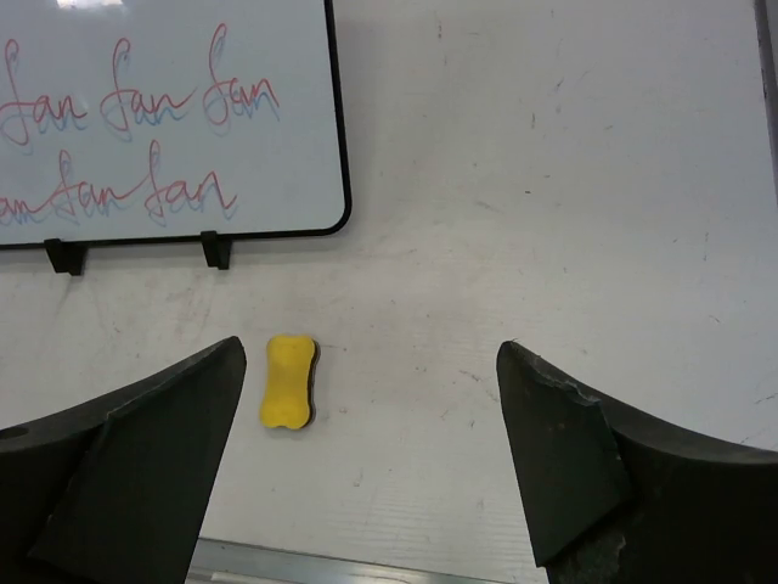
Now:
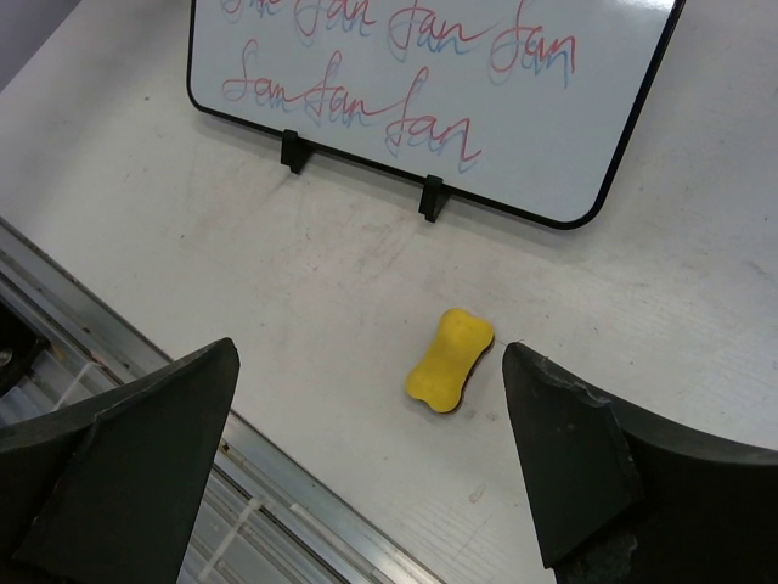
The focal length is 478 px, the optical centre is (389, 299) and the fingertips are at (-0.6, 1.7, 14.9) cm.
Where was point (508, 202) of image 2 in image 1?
[280, 229]
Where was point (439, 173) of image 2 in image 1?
[210, 226]
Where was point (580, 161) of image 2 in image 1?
[318, 174]
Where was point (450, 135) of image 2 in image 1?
[204, 191]
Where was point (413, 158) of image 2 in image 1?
[182, 222]
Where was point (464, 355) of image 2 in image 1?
[298, 371]
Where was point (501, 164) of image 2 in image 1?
[258, 200]
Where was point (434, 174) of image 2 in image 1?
[206, 229]
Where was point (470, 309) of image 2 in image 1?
[288, 329]
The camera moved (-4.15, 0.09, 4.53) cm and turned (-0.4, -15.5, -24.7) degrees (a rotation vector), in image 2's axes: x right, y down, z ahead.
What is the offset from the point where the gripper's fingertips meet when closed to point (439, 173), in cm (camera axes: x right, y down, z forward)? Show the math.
Match in image 1: (210, 226)
Lens distortion: small
Corrected for the turn = (210, 226) rotated by (0.4, 15.5, 24.7) degrees = (387, 188)
Disparity in x = 387 - 439 = -52 px
Pixels from centre = 387 - 389 = -2 px
Depth = (focal length * move right - pixels from centre * move ahead) / disparity = (478 * (-4.15) - (-2) * 4.53) / (-52) = (-1983.7 - (-9.06)) / (-52) = -1974.64 / (-52) = 38.0 cm
Right of the camera = (x - centre x) * depth / focal length = (439 - 389) * 38.0 / 478 = 4.0 cm
Down from the camera = (y - centre y) * depth / focal length = (173 - 299) * 38.0 / 478 = -10.0 cm
Offset = (right, down, depth) - fingertips = (4.0, -10.0, 38.0) - (-0.6, 1.7, 14.9) = (4.6, -11.7, 23.1) cm
Between the fingers? no
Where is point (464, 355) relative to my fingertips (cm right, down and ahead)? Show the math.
Match in image 1: (298, 371)
Lens distortion: small
Corrected for the turn = (298, 371) rotated by (0.4, 15.5, 24.7) degrees = (404, 350)
Disparity in x = 404 - 464 = -60 px
Pixels from centre = 404 - 389 = 15 px
Depth = (focal length * move right - pixels from centre * move ahead) / disparity = (478 * (-4.15) - 15 * 4.53) / (-60) = (-1983.7 - 67.95) / (-60) = -2051.65 / (-60) = 34.2 cm
Right of the camera = (x - centre x) * depth / focal length = (464 - 389) * 34.2 / 478 = 5.4 cm
Down from the camera = (y - centre y) * depth / focal length = (355 - 299) * 34.2 / 478 = 4.0 cm
Offset = (right, down, depth) - fingertips = (5.4, 4.0, 34.2) - (-0.6, 1.7, 14.9) = (6.0, 2.3, 19.3) cm
Between the fingers? no
